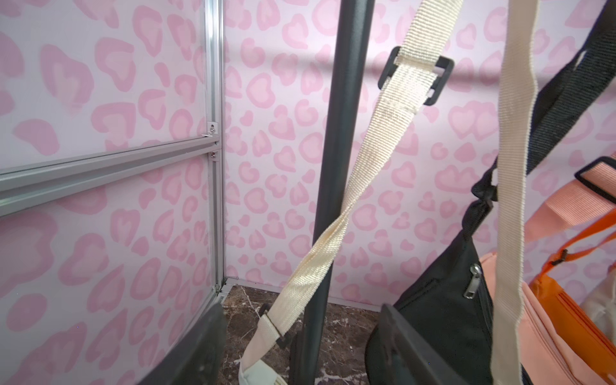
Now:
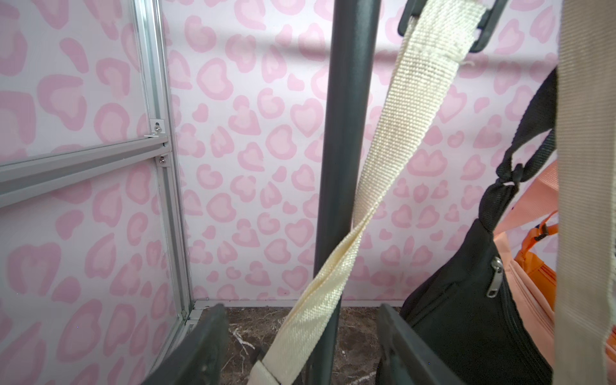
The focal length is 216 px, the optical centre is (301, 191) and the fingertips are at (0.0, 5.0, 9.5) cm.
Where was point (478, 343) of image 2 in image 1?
[457, 339]
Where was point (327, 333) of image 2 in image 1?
[317, 299]
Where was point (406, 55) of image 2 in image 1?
[380, 105]
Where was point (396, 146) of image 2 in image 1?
[369, 166]
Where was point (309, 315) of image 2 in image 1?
[303, 281]
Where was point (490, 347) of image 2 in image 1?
[470, 347]
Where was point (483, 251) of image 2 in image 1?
[459, 255]
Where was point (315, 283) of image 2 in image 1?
[308, 256]
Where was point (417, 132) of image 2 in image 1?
[382, 158]
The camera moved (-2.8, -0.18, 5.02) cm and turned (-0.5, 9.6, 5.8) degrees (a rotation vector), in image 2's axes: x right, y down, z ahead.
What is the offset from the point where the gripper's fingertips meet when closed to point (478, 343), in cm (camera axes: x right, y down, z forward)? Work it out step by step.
Same point in image 1: (457, 339)
Lens distortion: small
Corrected for the turn = (457, 339) rotated by (0.5, -9.6, -5.8) degrees = (419, 309)
Shift in x = 419 - 478 = -59 px
Pixels from centre = 419 - 301 = 118 px
Depth = (focal length * move right - pixels from centre * move ahead) / shift = (216 * (-2.8) - 118 * 5.02) / (-59) = (-604.8 - 592.36) / (-59) = -1197.16 / (-59) = 20.3 cm
Right of the camera ≈ 16.8 cm
Down from the camera ≈ 13.4 cm
Offset = (right, down, depth) - fingertips = (16.8, 13.4, 20.3) - (0.0, 5.0, 9.5) = (16.8, 8.4, 10.8) cm
If I closed now, would that point be between the fingertips? no
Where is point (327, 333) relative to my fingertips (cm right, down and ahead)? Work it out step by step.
Same point in image 1: (317, 299)
Lens distortion: small
Corrected for the turn = (317, 299) rotated by (0.5, -9.6, -5.8) degrees = (291, 296)
Shift in y = 296 - 333 = -37 px
Pixels from centre = 296 - 191 = 105 px
Depth = (focal length * move down - pixels from centre * move ahead) / shift = (216 * (-0.18) - 105 * 5.02) / (-37) = (-38.88 - 527.1) / (-37) = -565.98 / (-37) = 15.3 cm
Right of the camera ≈ 1.9 cm
Down from the camera ≈ 9.4 cm
Offset = (right, down, depth) - fingertips = (1.9, 9.4, 15.3) - (0.0, 5.0, 9.5) = (1.9, 4.4, 5.8) cm
If I closed now, would that point be between the fingertips? no
